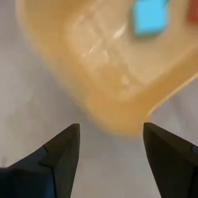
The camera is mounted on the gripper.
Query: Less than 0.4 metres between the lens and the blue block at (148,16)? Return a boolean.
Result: true
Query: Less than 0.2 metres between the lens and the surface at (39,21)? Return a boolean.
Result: true
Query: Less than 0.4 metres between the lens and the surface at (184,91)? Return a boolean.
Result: true
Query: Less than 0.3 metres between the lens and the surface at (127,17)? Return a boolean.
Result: true
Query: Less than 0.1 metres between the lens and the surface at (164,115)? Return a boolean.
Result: false
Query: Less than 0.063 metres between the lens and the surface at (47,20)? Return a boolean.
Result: false
